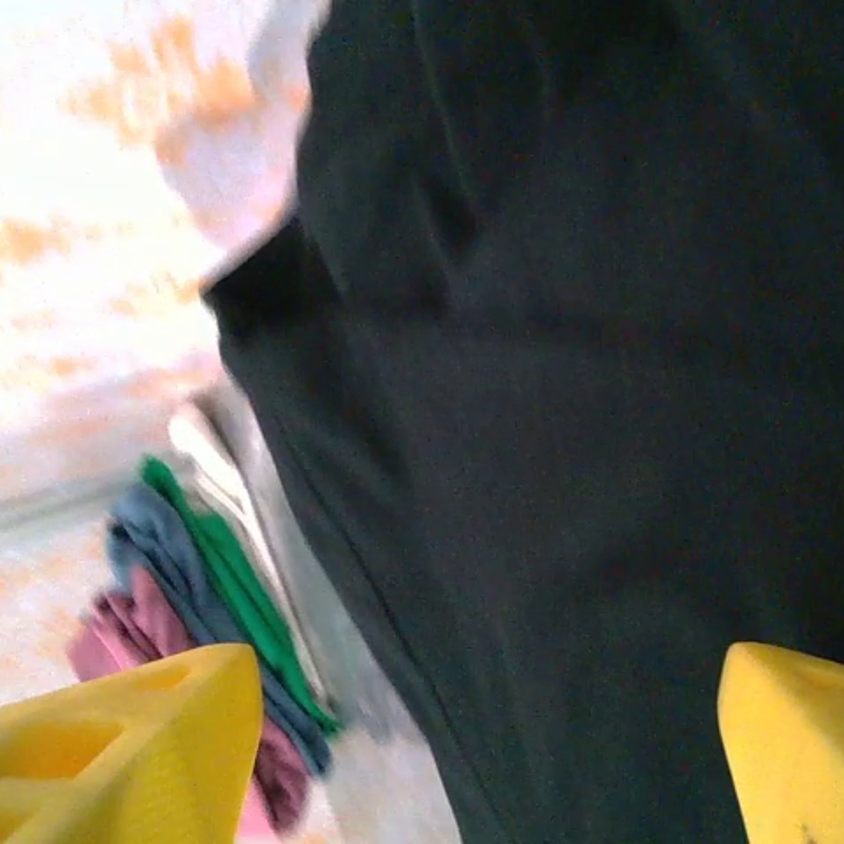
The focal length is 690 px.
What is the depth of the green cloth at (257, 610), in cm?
45.9
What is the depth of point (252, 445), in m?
0.422
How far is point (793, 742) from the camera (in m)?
0.073
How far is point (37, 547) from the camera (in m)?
0.644
